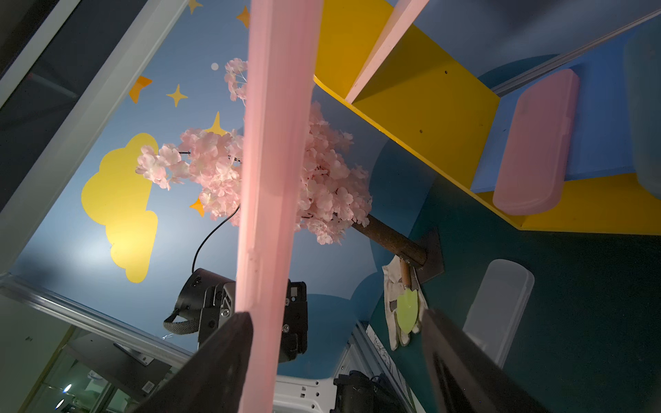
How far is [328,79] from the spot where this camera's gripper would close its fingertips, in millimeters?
344

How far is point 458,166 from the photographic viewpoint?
41.1cm

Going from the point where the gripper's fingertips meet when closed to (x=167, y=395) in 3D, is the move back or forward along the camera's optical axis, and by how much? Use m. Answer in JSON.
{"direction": "back", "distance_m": 0.039}

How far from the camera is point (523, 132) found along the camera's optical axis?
348 mm

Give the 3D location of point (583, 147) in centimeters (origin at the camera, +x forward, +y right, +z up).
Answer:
(28.0, 30.7, 5.2)

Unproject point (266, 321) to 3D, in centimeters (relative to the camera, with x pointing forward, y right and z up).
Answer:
(10.8, -3.0, -5.6)

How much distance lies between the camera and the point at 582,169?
0.271 metres

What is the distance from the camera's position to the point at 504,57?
1.776ft

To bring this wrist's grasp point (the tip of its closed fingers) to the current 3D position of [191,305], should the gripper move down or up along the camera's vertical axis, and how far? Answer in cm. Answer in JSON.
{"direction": "down", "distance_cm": 7.7}

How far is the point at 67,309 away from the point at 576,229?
45.13 inches

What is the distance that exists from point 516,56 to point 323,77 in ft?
1.569

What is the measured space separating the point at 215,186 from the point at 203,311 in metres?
0.231

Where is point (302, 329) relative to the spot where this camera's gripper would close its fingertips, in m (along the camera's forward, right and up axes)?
(0.147, -0.030, -0.081)

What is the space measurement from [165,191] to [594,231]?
0.950m

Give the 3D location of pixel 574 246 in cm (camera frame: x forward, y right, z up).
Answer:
(36.3, 38.3, -7.8)

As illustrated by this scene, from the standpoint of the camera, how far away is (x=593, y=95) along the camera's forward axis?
29.8 cm

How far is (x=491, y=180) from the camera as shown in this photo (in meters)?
0.385

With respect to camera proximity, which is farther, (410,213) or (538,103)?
(410,213)

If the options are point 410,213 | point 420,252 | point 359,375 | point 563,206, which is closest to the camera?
point 563,206

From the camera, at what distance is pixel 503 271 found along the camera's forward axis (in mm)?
429

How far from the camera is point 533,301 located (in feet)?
1.237

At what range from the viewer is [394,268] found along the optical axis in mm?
746

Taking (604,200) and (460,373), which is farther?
(604,200)

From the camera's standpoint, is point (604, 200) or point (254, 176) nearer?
point (254, 176)

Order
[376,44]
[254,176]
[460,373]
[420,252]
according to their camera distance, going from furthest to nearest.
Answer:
[420,252], [376,44], [254,176], [460,373]

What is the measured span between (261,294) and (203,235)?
0.702 metres

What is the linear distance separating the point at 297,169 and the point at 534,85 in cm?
46.7
